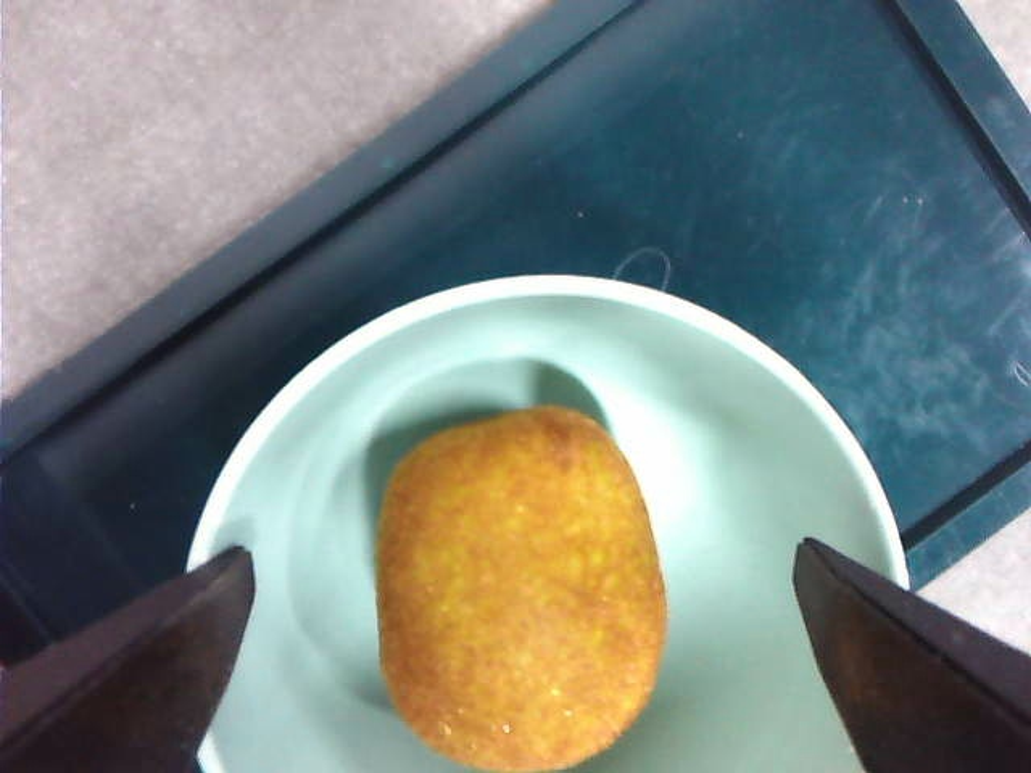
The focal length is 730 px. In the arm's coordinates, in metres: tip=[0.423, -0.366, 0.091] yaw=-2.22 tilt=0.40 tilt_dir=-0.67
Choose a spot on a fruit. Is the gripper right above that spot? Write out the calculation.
Fruit: pixel (519, 553)
Going straight down, the gripper lands at: (533, 554)
Offset right in the image ≈ -0.002 m
Offset up in the image ≈ 0.000 m
Image right, in the arm's axes = (cos(yaw), sin(yaw)) = (cos(-2.22), sin(-2.22)) = (-0.605, -0.797)
Image up, in the arm's axes = (-sin(yaw), cos(yaw)) = (0.797, -0.605)
Move = offset right · image right + offset up · image up = -0.002 · (-0.605, -0.797) + 0.000 · (0.797, -0.605) = (0.001, 0.002) m
Target = tip + move = (0.423, -0.366) + (0.001, 0.002) = (0.424, -0.364) m
Length of the move = √(0.001² + 0.002²) = 0.002 m
Lined up (within 0.02 m)? 0.002 < 0.02, so yes
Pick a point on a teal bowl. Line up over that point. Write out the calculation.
Teal bowl: pixel (741, 437)
Going straight down, the gripper lands at: (533, 554)
Offset right in the image ≈ 0.046 m
Offset up in the image ≈ 0.020 m
Image right, in the arm's axes = (cos(yaw), sin(yaw)) = (cos(-2.22), sin(-2.22)) = (-0.605, -0.797)
Image up, in the arm's axes = (-sin(yaw), cos(yaw)) = (0.797, -0.605)
Move = offset right · image right + offset up · image up = 0.046 · (-0.605, -0.797) + 0.020 · (0.797, -0.605) = (-0.012, -0.049) m
Target = tip + move = (0.423, -0.366) + (-0.012, -0.049) = (0.411, -0.415) m
Length of the move = √((-0.012)² + (-0.049)²) = 0.050 m
Already lined up (within 0.02 m)? 0.050 ≥ 0.02, so no
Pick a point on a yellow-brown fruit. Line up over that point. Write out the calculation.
Yellow-brown fruit: pixel (519, 588)
Going straight down, the gripper lands at: (533, 554)
Offset right in the image ≈ -0.002 m
Offset up in the image ≈ -0.005 m
Image right, in the arm's axes = (cos(yaw), sin(yaw)) = (cos(-2.22), sin(-2.22)) = (-0.605, -0.797)
Image up, in the arm's axes = (-sin(yaw), cos(yaw)) = (0.797, -0.605)
Move = offset right · image right + offset up · image up = -0.002 · (-0.605, -0.797) + (-0.005) · (0.797, -0.605) = (-0.003, 0.005) m
Target = tip + move = (0.423, -0.366) + (-0.003, 0.005) = (0.420, -0.361) m
Length of the move = √((-0.003)² + 0.005²) = 0.006 m
Already lined up (within 0.02 m)? 0.006 < 0.02, so yes
